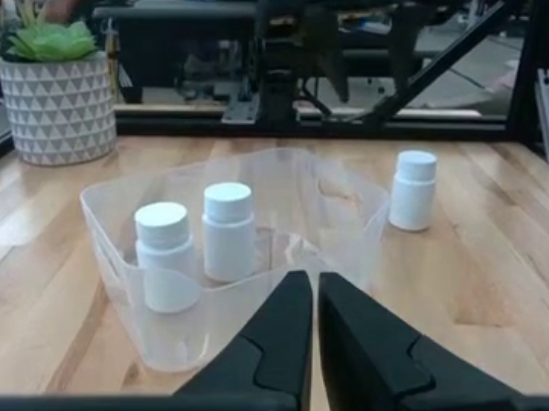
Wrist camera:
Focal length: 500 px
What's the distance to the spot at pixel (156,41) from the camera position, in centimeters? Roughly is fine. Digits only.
111
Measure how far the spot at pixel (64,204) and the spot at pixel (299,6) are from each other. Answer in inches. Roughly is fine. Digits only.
13
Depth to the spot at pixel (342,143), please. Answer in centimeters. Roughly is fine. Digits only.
74
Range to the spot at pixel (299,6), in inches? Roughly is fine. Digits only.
17
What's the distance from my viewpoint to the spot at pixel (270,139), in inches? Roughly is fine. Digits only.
29
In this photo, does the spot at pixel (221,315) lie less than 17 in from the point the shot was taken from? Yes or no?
yes
